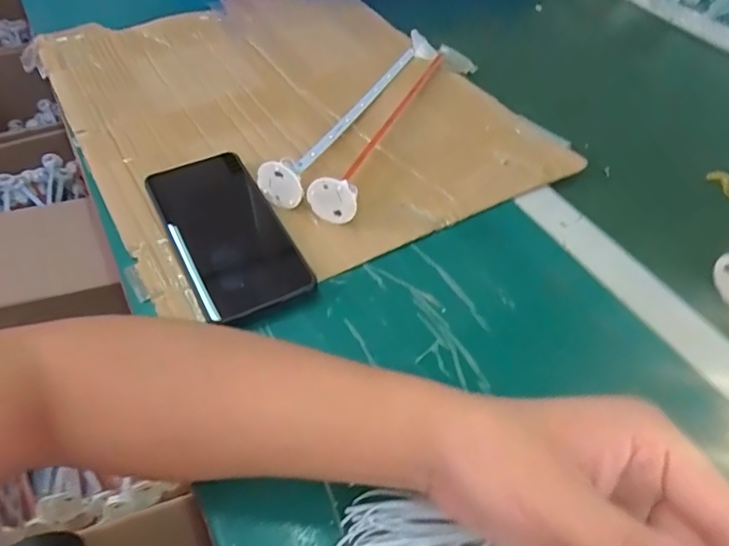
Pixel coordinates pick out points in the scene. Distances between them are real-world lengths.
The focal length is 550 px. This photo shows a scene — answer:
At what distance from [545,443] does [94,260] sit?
3.125 feet

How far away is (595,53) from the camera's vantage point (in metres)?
0.884

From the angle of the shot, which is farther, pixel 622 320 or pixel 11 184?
pixel 11 184

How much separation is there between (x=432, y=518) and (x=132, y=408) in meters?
0.156

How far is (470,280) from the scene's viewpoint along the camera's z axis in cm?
38.7

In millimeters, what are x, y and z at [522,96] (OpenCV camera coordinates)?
(261, -292, 903)

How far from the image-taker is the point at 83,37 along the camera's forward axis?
1.788ft

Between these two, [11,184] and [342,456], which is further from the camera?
[11,184]

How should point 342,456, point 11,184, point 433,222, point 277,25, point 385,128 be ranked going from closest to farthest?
point 342,456
point 433,222
point 385,128
point 277,25
point 11,184

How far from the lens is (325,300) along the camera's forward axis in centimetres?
37.4

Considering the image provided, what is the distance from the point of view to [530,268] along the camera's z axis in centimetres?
40.0

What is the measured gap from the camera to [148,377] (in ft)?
0.769

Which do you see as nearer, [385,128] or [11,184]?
[385,128]

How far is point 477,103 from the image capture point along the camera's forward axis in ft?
1.731

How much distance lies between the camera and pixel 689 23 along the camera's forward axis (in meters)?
0.703

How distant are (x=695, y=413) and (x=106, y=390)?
33.2 cm

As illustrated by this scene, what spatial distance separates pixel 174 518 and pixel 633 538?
64.4 cm

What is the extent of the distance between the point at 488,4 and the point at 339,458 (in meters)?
0.768

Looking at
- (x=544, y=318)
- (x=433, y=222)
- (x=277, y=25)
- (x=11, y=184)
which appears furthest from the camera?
(x=11, y=184)

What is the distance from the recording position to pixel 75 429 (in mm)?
252

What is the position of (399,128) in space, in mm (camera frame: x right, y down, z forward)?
(31, -130, 493)

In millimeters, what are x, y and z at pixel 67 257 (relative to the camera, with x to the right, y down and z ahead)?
(-523, -27, 964)

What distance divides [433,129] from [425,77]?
0.313ft
